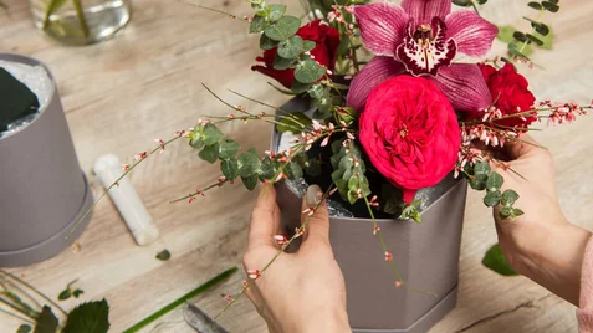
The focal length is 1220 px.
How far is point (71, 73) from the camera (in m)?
1.260
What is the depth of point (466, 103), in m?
0.906
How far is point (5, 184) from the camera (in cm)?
99.2
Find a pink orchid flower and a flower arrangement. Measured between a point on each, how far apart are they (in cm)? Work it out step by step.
Pink orchid flower: pixel (424, 46), depth ≈ 88.9 cm
Flower arrangement: pixel (384, 103), depth ≈ 85.5 cm
Gap in the image plane ≈ 5.1 cm
Depth gap = 88.9 - 85.5 = 3.4 cm
Distance = sqrt(gap in the image plane^2 + depth gap^2) = sqrt(5.1^2 + 3.4^2) = 6.1 cm
